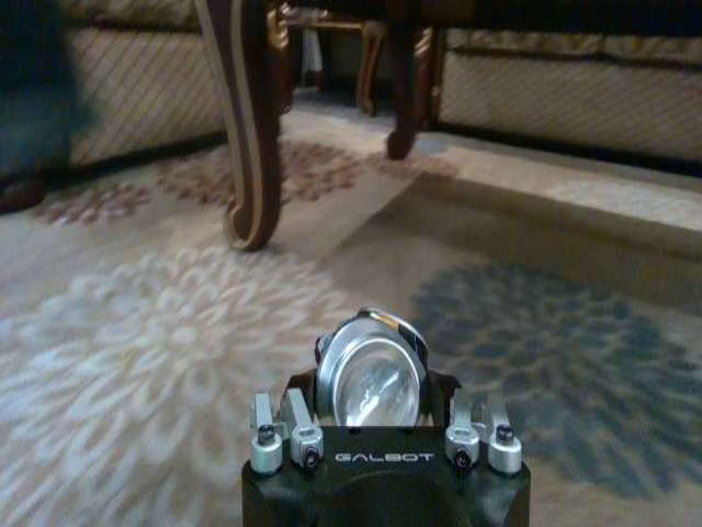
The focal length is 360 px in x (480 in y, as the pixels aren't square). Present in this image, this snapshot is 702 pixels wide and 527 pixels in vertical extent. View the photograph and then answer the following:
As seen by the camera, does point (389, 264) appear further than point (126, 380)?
Yes

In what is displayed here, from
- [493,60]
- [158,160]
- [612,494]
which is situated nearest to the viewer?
[612,494]

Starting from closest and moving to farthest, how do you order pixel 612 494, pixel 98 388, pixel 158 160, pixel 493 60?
pixel 612 494, pixel 98 388, pixel 158 160, pixel 493 60

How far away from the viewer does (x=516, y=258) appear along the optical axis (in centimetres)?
65.5

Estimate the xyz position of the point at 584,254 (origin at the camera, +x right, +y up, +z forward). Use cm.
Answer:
(44.2, 2.1, 67.5)

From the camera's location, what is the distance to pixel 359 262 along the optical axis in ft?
2.018

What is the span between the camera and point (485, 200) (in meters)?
0.905

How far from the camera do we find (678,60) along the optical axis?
1.257 metres

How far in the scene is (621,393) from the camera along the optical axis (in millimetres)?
398

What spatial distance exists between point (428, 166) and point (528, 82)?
0.630 metres

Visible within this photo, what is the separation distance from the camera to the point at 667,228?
2.609ft

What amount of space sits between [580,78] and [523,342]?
1.270 meters

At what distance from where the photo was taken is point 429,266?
61.6cm

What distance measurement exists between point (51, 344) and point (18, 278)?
0.187m

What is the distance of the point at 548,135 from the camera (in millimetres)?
1437

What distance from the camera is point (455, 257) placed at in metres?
0.645

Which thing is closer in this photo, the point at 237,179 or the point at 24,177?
the point at 237,179

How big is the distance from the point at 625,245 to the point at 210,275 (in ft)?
2.619

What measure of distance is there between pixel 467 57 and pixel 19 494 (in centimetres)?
166.6

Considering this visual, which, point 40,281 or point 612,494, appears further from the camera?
point 40,281

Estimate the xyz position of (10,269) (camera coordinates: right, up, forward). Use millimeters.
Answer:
(-534, -1, 550)

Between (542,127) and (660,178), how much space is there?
0.431 m

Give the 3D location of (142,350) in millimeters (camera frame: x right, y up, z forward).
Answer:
(-253, -73, 423)
